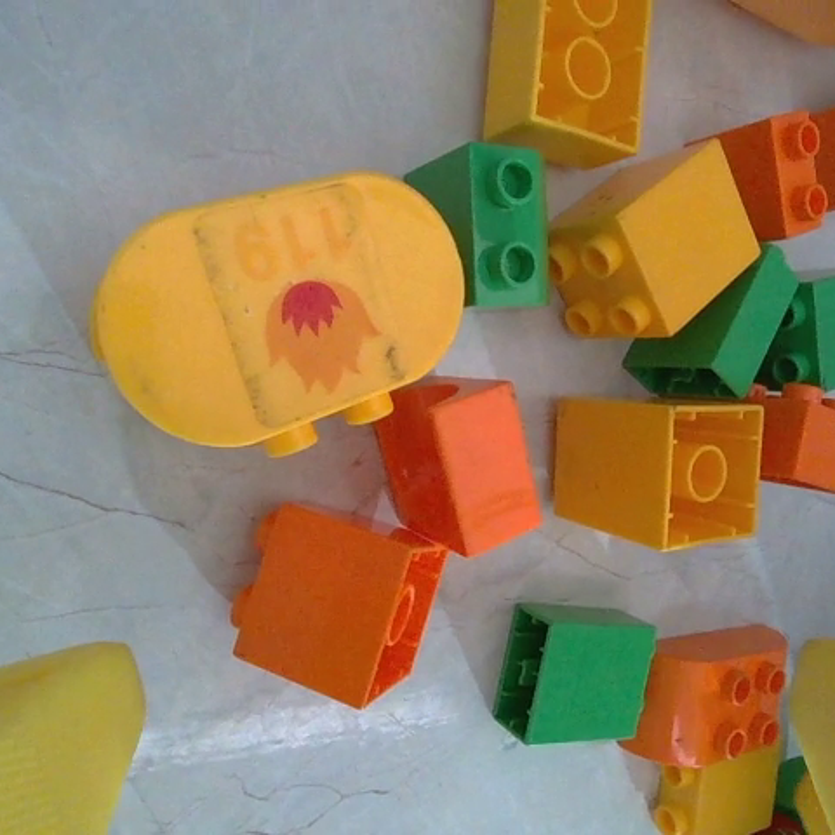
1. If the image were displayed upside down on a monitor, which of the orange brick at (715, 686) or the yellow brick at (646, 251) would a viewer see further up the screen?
The orange brick
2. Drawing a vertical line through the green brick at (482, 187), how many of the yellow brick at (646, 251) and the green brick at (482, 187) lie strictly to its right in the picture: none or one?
One
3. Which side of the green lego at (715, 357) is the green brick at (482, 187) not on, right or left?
Right
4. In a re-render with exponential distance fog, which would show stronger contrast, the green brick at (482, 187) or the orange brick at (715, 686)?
The green brick
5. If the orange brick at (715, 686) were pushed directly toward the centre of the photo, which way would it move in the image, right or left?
Left
